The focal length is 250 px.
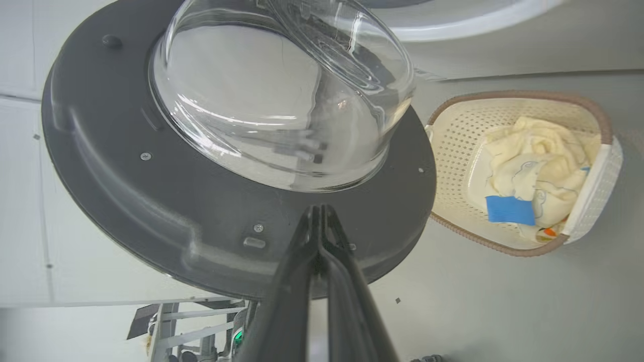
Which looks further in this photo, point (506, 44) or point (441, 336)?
point (441, 336)

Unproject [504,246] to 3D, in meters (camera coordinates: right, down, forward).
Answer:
(0.280, 0.098, 0.371)

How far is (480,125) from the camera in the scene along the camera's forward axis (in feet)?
1.65

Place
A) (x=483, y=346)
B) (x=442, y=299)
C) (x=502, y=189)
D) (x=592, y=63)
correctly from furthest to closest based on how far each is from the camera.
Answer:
(x=442, y=299), (x=483, y=346), (x=502, y=189), (x=592, y=63)

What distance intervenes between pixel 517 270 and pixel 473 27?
1.419 feet

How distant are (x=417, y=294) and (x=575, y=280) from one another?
13.18 inches

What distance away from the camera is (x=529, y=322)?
1.402 feet

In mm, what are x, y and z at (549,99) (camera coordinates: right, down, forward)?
(328, -119, 343)

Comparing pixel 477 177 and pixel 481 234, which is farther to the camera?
pixel 477 177

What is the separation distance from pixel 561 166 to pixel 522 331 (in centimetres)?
30.4

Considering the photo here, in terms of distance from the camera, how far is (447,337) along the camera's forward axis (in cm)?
55.3

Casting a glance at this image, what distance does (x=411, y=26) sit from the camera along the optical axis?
0.41 metres

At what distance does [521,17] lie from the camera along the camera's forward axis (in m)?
0.29

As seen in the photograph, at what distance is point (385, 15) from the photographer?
15.08 inches

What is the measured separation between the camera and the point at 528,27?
11.52 inches

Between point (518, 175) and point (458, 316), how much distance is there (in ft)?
1.14

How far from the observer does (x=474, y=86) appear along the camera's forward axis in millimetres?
588

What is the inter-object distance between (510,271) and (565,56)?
378 mm

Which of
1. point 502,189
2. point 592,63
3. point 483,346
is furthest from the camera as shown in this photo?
point 483,346

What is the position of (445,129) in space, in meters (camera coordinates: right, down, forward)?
(0.261, -0.110, 0.516)

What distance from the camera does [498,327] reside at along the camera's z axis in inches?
18.38

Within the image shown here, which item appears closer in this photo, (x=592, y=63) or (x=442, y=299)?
(x=592, y=63)

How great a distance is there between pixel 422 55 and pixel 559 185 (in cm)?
32.6
